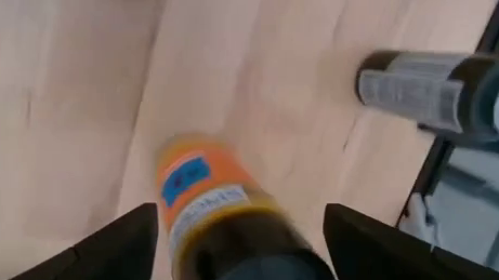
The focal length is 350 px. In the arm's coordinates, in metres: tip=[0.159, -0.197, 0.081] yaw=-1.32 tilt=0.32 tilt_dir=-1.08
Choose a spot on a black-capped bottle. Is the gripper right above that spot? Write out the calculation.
Black-capped bottle: pixel (448, 92)
Going straight down, the gripper lands at: (244, 222)
Offset right in the picture ≈ 0.102 m
Offset up in the picture ≈ 0.036 m
Picture right, in the arm's axes = (cos(yaw), sin(yaw)) = (cos(-1.32), sin(-1.32)) = (0.248, -0.969)
Picture up, in the arm's axes = (-sin(yaw), cos(yaw)) = (0.969, 0.248)
Move = offset right · picture right + offset up · picture up = 0.102 · (0.248, -0.969) + 0.036 · (0.969, 0.248) = (0.060, -0.090) m
Goal = tip + move = (0.159, -0.197) + (0.060, -0.090) = (0.219, -0.287) m
Length of the move = √(0.060² + (-0.090)²) = 0.108 m
Lined up (within 0.02 m)? 0.108 ≥ 0.02, so no
